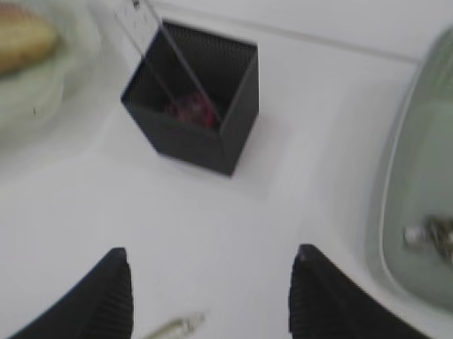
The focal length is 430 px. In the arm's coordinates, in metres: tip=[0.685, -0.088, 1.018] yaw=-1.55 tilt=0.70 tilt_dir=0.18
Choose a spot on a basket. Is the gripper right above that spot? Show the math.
Basket: at (451, 194)
Where the gripper would land: (240, 275)
Gap right in the picture ≈ 0.164 m
Gap up in the picture ≈ 0.060 m
Picture right, in the arm's axes = (cos(yaw), sin(yaw)) = (cos(-1.55), sin(-1.55)) = (0.021, -1.000)
Picture up, in the arm's axes = (-sin(yaw), cos(yaw)) = (1.000, 0.021)
Move = gap right × picture right + gap up × picture up = 0.164 × (0.021, -1.000) + 0.060 × (1.000, 0.021) = (0.063, -0.163) m
Goal = tip + move = (0.685, -0.088) + (0.063, -0.163) = (0.748, -0.251) m
Length of the move = √(0.063² + (-0.163)²) = 0.175 m
Lined up (within 0.02 m)? 0.175 ≥ 0.02, so no
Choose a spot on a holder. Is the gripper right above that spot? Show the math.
Holder: at (194, 96)
Where the gripper would land: (240, 275)
Gap right in the picture ≈ -0.033 m
Gap up in the picture ≈ 0.142 m
Picture right, in the arm's axes = (cos(yaw), sin(yaw)) = (cos(-1.55), sin(-1.55)) = (0.021, -1.000)
Picture up, in the arm's axes = (-sin(yaw), cos(yaw)) = (1.000, 0.021)
Move = gap right × picture right + gap up × picture up = -0.033 × (0.021, -1.000) + 0.142 × (1.000, 0.021) = (0.141, 0.036) m
Goal = tip + move = (0.685, -0.088) + (0.141, 0.036) = (0.826, -0.052) m
Length of the move = √(0.141² + 0.036²) = 0.146 m
Lined up (within 0.02 m)? 0.146 ≥ 0.02, so no
